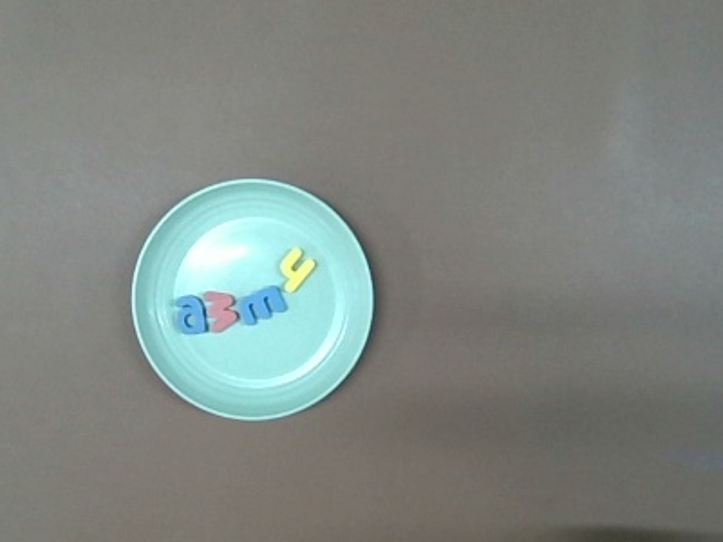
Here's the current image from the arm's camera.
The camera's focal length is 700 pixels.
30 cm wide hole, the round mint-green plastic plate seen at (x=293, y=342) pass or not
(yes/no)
Yes.
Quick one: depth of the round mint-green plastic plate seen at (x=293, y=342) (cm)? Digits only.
59.9
